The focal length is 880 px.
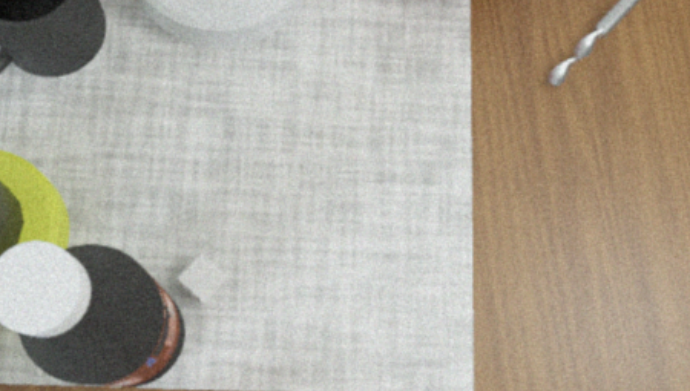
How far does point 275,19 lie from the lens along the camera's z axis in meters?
0.537

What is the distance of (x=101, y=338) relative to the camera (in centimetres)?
34.2

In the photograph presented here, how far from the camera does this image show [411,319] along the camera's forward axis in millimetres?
527

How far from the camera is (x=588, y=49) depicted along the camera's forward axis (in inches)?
22.47

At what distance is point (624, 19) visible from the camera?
0.587 metres

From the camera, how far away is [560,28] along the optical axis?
581 mm

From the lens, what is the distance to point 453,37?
0.570 meters

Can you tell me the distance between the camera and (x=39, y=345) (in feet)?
1.132
